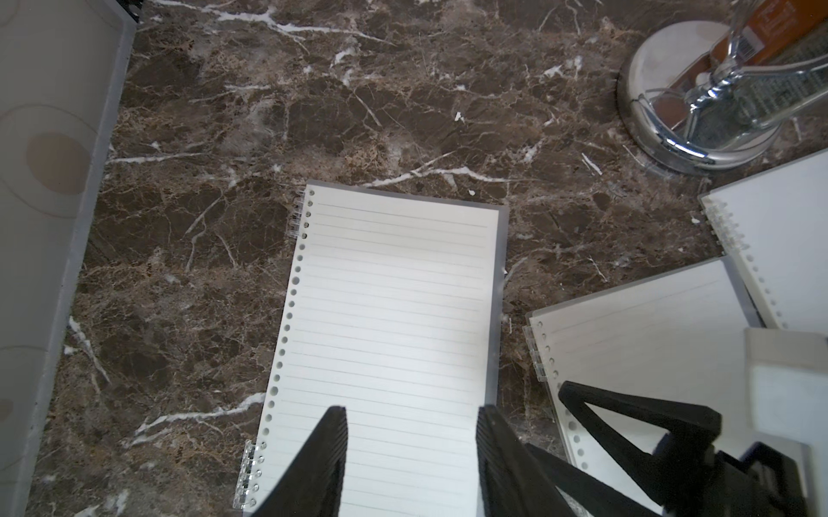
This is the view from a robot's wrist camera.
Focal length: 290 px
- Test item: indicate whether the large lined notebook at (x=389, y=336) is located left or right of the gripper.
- Going by the photo, left.
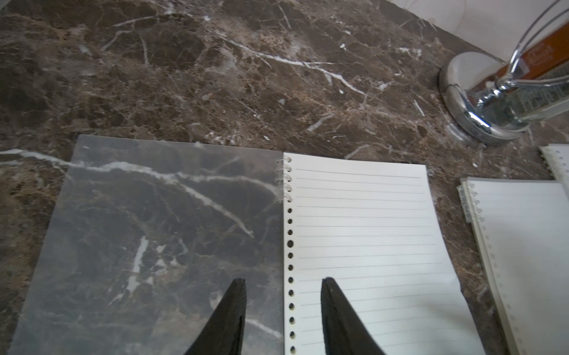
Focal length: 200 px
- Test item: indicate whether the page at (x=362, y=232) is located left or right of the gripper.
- Going by the photo, right.
